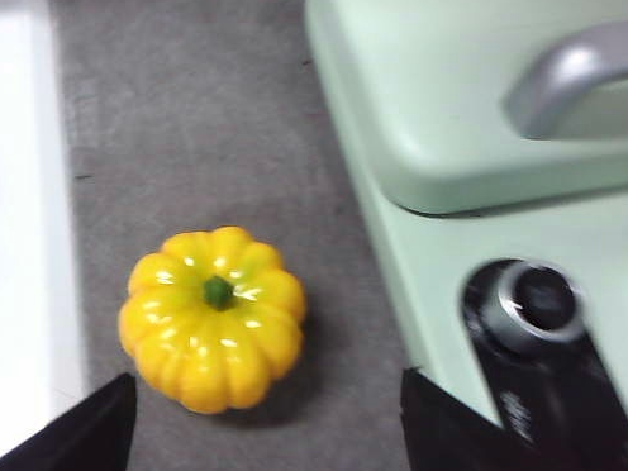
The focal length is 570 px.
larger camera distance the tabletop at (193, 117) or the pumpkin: tabletop
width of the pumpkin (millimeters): 76
